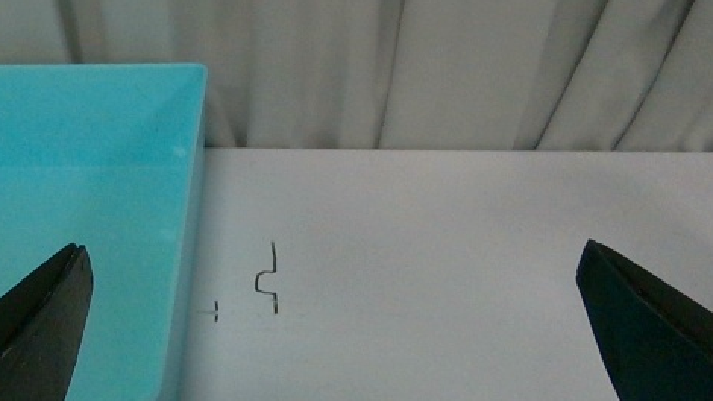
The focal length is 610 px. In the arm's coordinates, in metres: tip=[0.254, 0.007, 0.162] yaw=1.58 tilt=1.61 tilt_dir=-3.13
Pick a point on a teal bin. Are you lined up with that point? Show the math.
Teal bin: pixel (46, 70)
Where the gripper would land if lowered straight down: below the image
Error right in the image ≈ -0.191 m
Error up in the image ≈ 0.385 m
Image right, in the arm's axes = (cos(yaw), sin(yaw)) = (cos(1.58), sin(1.58)) = (-0.009, 1.000)
Image up, in the arm's axes = (-sin(yaw), cos(yaw)) = (-1.000, -0.009)
Move = error right × image right + error up × image up = -0.191 × (-0.009, 1.000) + 0.385 × (-1.000, -0.009) = (-0.383, -0.194) m
Goal = tip + move = (0.254, 0.007) + (-0.383, -0.194) = (-0.129, -0.187) m
Length of the move = √((-0.383)² + (-0.194)²) = 0.429 m
Lined up (within 0.02 m)? 0.429 ≥ 0.02, so no
